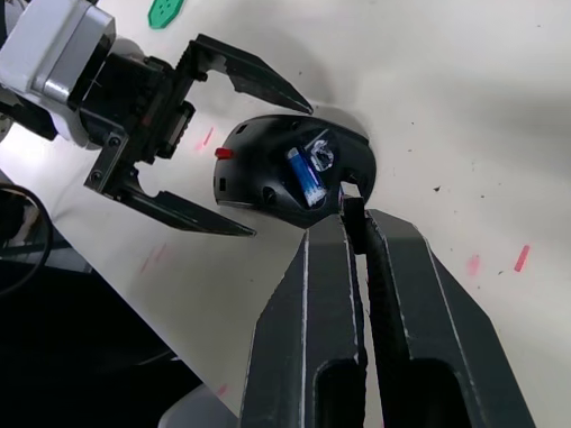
Prompt: What depth would a depth sensor at the camera report for the spot at pixel x=538, y=218? Report lengths in mm. Tell me briefly.
Response: Estimated at 168 mm.

Prompt: What distance separates the spot at pixel x=513, y=147 from the camera? Report lengths in mm. Tell me briefly.
Response: Roughly 182 mm.

Prompt: Is the camera closer to the spot at pixel x=275, y=339 than to the spot at pixel x=382, y=194? (yes/no)
Response: Yes.

